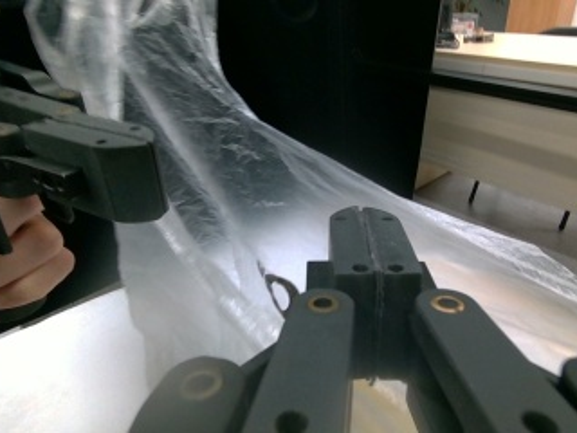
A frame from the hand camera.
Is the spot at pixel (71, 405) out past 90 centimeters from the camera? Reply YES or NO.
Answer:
NO
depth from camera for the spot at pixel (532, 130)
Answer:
133.4 centimeters
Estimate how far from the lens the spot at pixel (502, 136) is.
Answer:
142.9 centimeters
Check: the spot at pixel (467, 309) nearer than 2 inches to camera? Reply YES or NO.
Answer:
NO
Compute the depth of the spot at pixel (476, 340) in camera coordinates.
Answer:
5.8 centimeters
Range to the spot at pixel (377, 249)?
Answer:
8.8 centimeters
